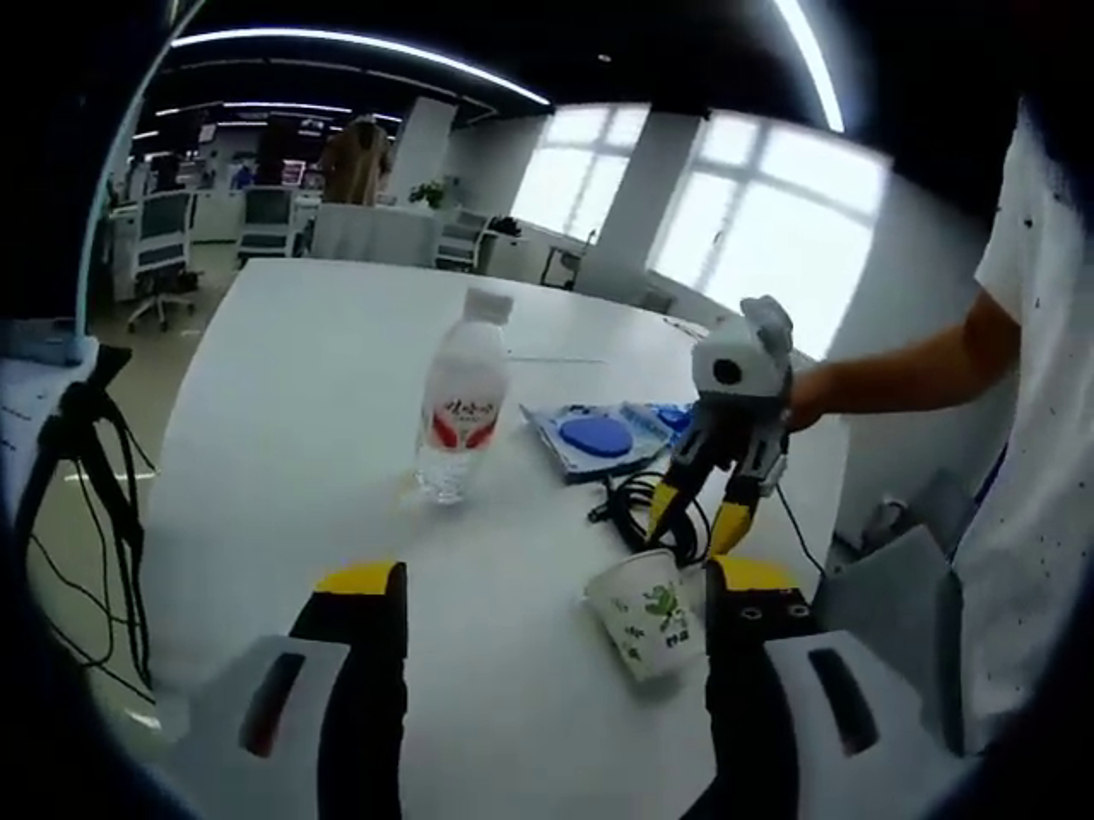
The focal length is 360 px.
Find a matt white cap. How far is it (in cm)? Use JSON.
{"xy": [484, 306], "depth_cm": 21.8}
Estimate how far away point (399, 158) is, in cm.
424.1
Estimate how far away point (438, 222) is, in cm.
110.7
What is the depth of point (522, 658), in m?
0.19
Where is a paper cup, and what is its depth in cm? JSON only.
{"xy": [636, 597], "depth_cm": 20.2}
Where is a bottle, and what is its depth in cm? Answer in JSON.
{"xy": [469, 374], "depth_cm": 23.0}
